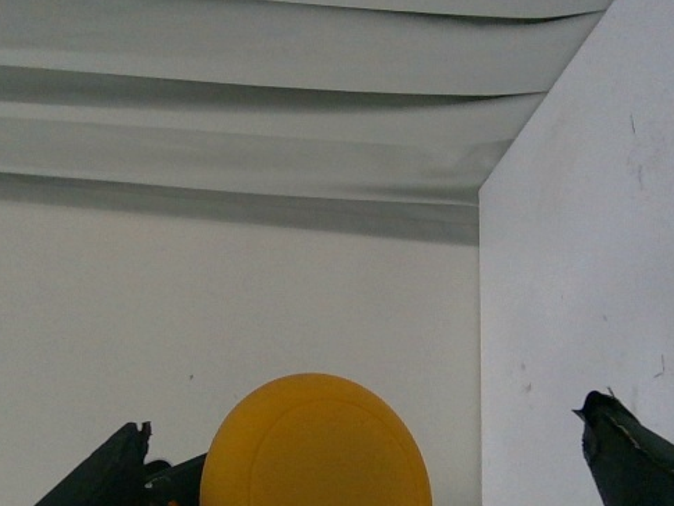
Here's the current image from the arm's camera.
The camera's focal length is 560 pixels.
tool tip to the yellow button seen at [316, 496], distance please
It's 0.8 inches.
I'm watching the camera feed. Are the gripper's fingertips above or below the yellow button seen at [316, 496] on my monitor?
The gripper's fingertips appear above the yellow button seen at [316, 496] in the image.
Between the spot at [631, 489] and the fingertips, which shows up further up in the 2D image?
In the 2D image, the fingertips appear further up.
